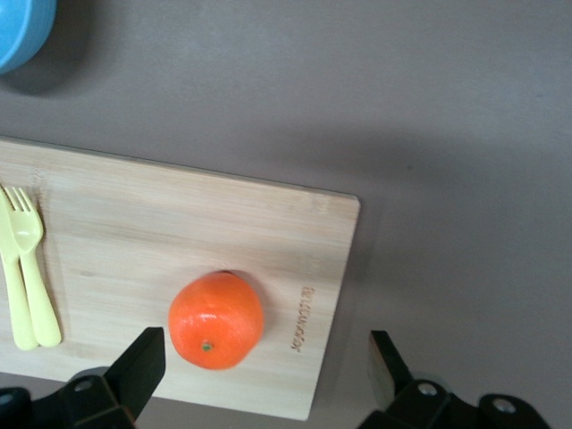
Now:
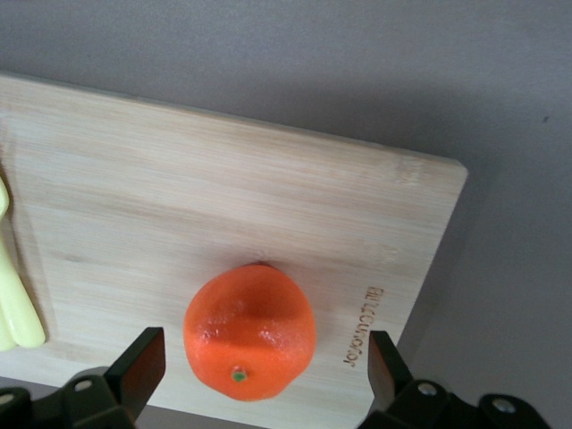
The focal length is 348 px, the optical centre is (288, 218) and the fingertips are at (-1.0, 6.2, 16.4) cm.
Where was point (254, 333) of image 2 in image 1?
[217, 316]
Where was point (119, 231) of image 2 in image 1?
[122, 251]
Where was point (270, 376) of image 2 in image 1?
[230, 348]
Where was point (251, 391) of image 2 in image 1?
[216, 360]
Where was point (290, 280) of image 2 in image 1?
[245, 283]
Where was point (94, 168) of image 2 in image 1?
[106, 207]
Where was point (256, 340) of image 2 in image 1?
[219, 321]
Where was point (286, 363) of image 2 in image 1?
[241, 338]
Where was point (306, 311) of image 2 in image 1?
[255, 302]
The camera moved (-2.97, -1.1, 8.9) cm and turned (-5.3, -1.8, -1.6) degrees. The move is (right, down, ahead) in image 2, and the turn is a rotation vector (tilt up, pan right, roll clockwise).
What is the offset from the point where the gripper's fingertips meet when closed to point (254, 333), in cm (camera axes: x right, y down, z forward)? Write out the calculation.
Same point in image 1: (217, 316)
Lens distortion: small
Without the rotation = (217, 316) rotated by (5.3, 1.8, 1.6) degrees = (227, 280)
Disparity in y = 280 - 333 = -53 px
Pixels from centre = 280 - 218 = 62 px
Depth = (focal length × move down - pixels from centre × move ahead) / disparity = (348 × (-1.1) - 62 × 8.9) / (-53) = (-382.8 - 551.8) / (-53) = -934.6 / (-53) = 17.6 cm
Right of the camera = (x - centre x) × depth / focal length = (254 - 288) × 17.6 / 348 = -1.7 cm
Down from the camera = (y - centre y) × depth / focal length = (333 - 218) × 17.6 / 348 = 5.8 cm
Offset = (right, down, depth) - fingertips = (-1.7, 5.8, 17.6) - (-1.0, 6.2, 16.4) = (-0.7, -0.4, 1.2) cm
Between the fingers? maybe
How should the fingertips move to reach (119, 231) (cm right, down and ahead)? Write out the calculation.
Same point in image 1: (122, 251)
Lens distortion: small
Without the rotation = (122, 251) rotated by (5.3, 1.8, 1.6) degrees = (135, 214)
Disparity in y = 214 - 231 = -17 px
Pixels from centre = 214 - 218 = -4 px
Depth = (focal length × move down - pixels from centre × move ahead) / disparity = (348 × (-1.1) - (-4) × 8.9) / (-17) = (-382.8 - (-35.6)) / (-17) = -347.2 / (-17) = 20.4 cm
Right of the camera = (x - centre x) × depth / focal length = (119 - 288) × 20.4 / 348 = -9.9 cm
Down from the camera = (y - centre y) × depth / focal length = (231 - 218) × 20.4 / 348 = 0.8 cm
Offset = (right, down, depth) - fingertips = (-9.9, 0.8, 20.4) - (-1.0, 6.2, 16.4) = (-8.9, -5.4, 4.0) cm
Between the fingers? no
